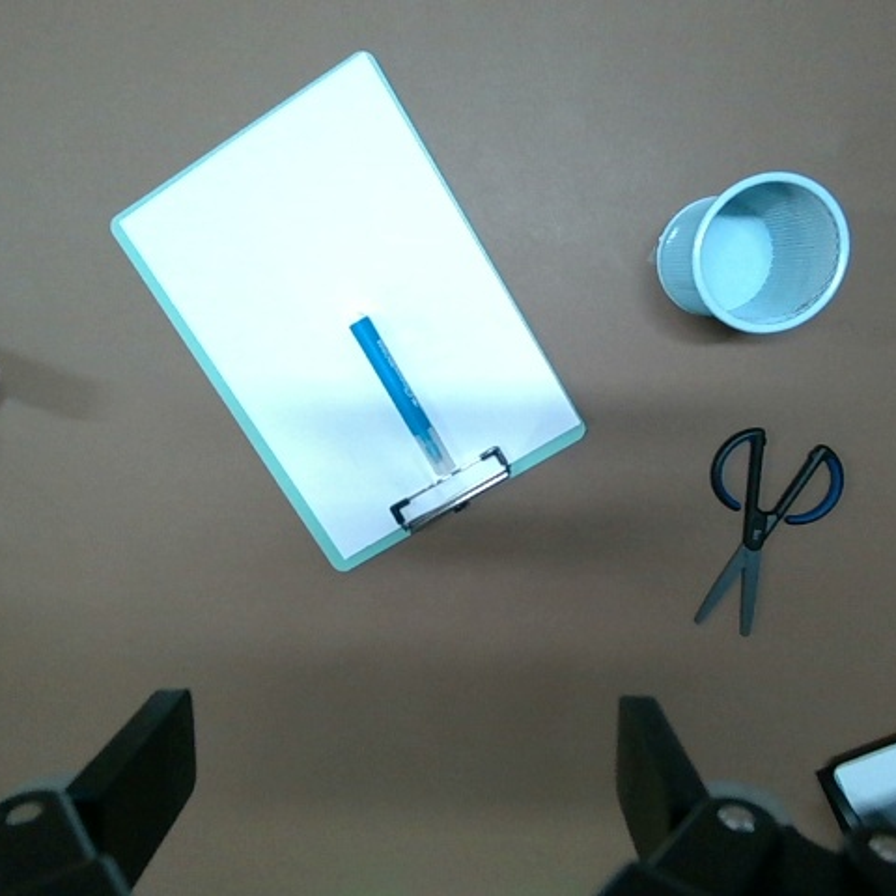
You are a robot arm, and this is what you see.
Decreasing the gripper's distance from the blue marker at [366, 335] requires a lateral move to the left.
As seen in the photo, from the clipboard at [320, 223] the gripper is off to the right.
